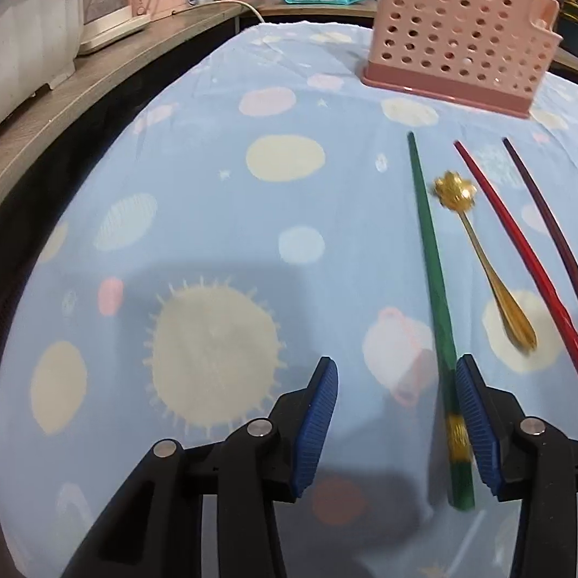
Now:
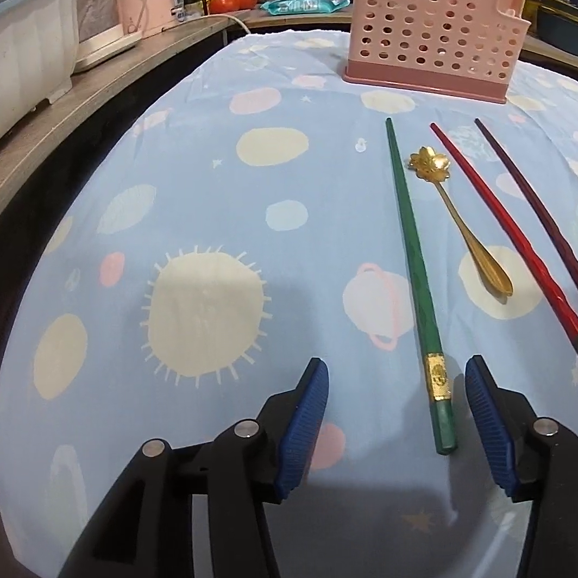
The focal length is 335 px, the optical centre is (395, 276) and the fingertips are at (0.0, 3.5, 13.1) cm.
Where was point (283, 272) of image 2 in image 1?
[298, 314]
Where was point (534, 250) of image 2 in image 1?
[557, 294]
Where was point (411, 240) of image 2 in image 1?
[435, 282]
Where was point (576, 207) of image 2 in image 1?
out of view
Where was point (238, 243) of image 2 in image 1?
[248, 273]
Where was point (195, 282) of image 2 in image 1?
[202, 321]
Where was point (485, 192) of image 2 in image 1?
[510, 225]
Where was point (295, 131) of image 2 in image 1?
[311, 141]
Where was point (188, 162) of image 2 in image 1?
[193, 171]
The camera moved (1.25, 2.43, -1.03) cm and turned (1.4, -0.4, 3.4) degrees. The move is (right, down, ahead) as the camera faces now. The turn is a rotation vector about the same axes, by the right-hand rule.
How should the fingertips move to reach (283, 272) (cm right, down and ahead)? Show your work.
Match in image 1: (298, 314)
Lens distortion: small
Corrected for the turn = (298, 314) rotated by (-1.4, 0.4, -3.4) degrees = (303, 328)
Parallax in y = 328 - 272 = 56 px
Pixels from centre = 328 - 276 = 52 px
Depth = (focal length × move down - pixels from centre × move ahead) / parallax = (335 × 2.43 - 52 × (-1.03)) / 56 = (814.05 - (-53.56)) / 56 = 867.61 / 56 = 15.5 cm
Right of the camera ≈ -5.4 cm
Down from the camera ≈ -0.2 cm
From the fingertips = (right, down, depth) - fingertips = (-5.4, -0.2, 15.5) - (0.0, 3.5, 13.1) = (-5.4, -3.7, 2.4) cm
Between the fingers? no
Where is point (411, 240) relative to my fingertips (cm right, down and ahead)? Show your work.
Match in image 1: (435, 282)
Lens distortion: small
Corrected for the turn = (435, 282) rotated by (-1.4, 0.4, -3.4) degrees = (438, 288)
Parallax in y = 288 - 240 = 48 px
Pixels from centre = 288 - 276 = 12 px
Depth = (focal length × move down - pixels from centre × move ahead) / parallax = (335 × 2.43 - 12 × (-1.03)) / 48 = (814.05 - (-12.36)) / 48 = 826.41 / 48 = 17.2 cm
Right of the camera = (x - centre x) × depth / focal length = (411 - 395) × 17.2 / 335 = 0.8 cm
Down from the camera = (y - centre y) × depth / focal length = (240 - 276) × 17.2 / 335 = -1.8 cm
From the fingertips = (right, down, depth) - fingertips = (0.8, -1.8, 17.2) - (0.0, 3.5, 13.1) = (0.8, -5.3, 4.1) cm
Between the fingers? no
